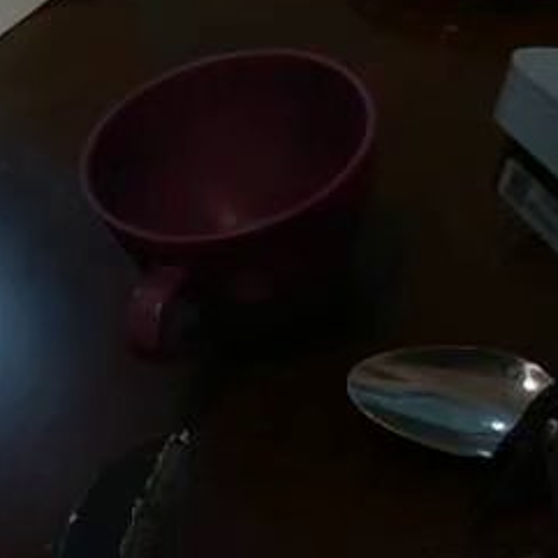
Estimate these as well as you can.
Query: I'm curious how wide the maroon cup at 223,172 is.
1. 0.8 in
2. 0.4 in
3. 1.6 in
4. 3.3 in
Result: 4. 3.3 in
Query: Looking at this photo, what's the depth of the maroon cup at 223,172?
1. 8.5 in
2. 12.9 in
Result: 2. 12.9 in
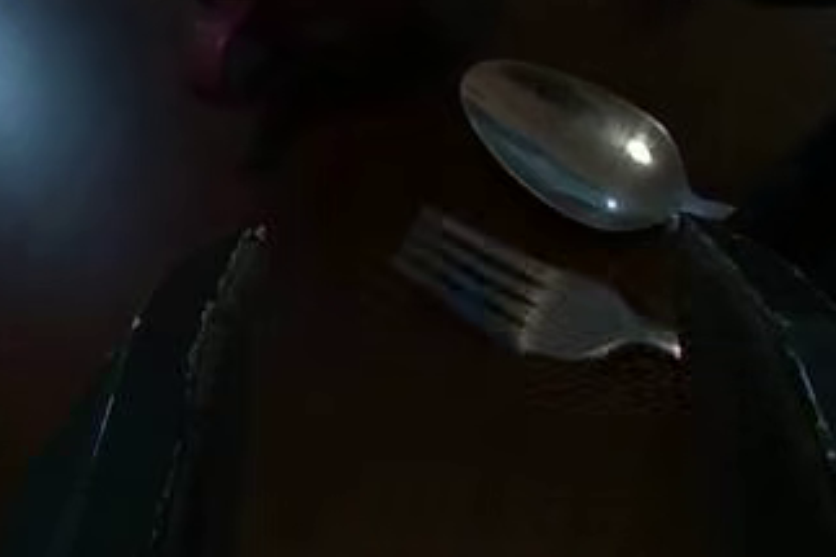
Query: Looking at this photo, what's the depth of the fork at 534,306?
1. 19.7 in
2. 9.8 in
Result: 2. 9.8 in
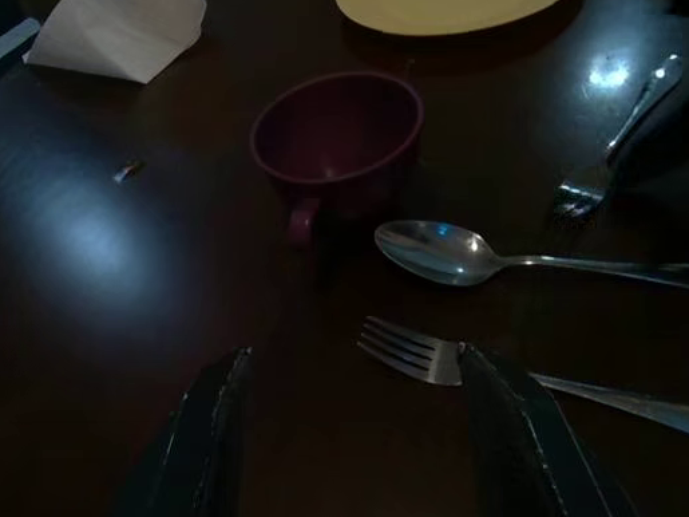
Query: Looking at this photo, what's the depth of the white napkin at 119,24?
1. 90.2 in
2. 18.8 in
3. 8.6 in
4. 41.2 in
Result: 2. 18.8 in
